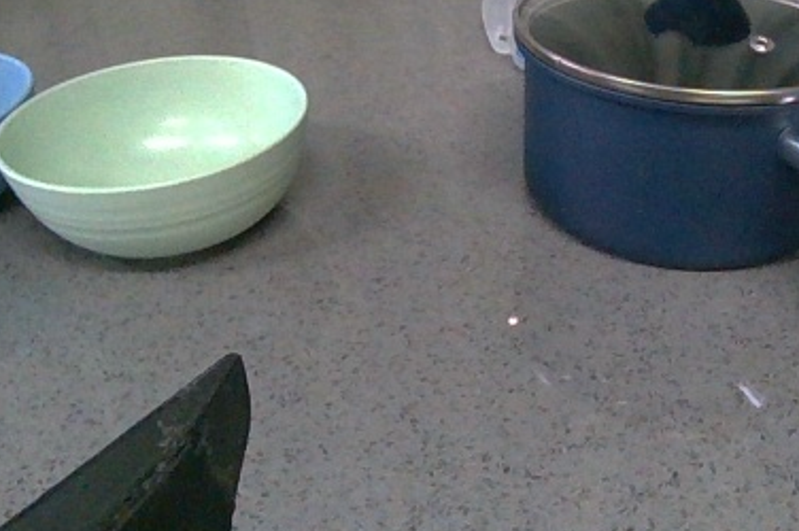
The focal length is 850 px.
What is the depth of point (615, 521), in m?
0.265
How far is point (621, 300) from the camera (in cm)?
36.1
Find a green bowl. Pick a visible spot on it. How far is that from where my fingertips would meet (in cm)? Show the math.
Where the fingertips would meet: pixel (577, 378), depth: about 10.0 cm
Green bowl: pixel (162, 156), depth: about 44.1 cm
Ahead = object depth - fingertip depth = 44.1 - 10.0 = 34.1 cm
Right of the fingertips: about -19.0 cm
Down from the fingertips: about -4.0 cm
Straight-line distance = sqrt(ahead^2 + right^2 + down^2) = sqrt(34.1^2 + (-19.0)^2 + (-4.0)^2) = 39.2 cm
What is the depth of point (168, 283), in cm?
37.1
